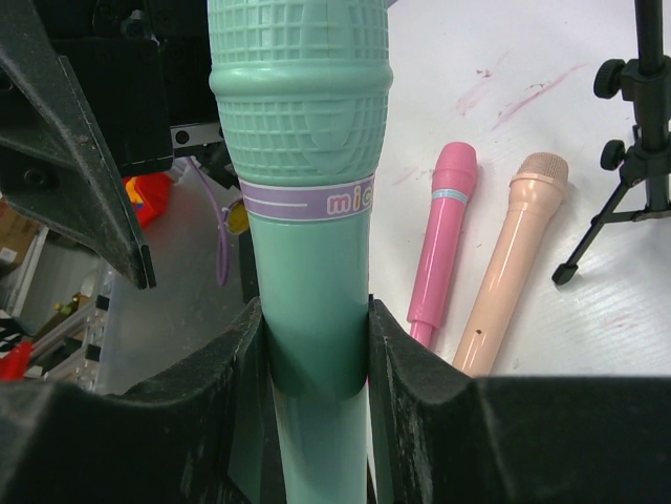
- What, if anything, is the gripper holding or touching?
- The gripper is holding a mint-green toy microphone.
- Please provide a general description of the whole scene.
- A gripper with dark fingers is seen close up with a mint-green toy microphone in front of a white tabletop. A pink microphone and a peach one lie on the table, and a black stand with adjustment knobs is at the right. To the left, dark equipment overhangs a grey floor, where assorted items are visible in the background.
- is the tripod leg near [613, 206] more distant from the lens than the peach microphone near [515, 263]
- no
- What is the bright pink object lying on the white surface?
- It is a pink toy microphone.
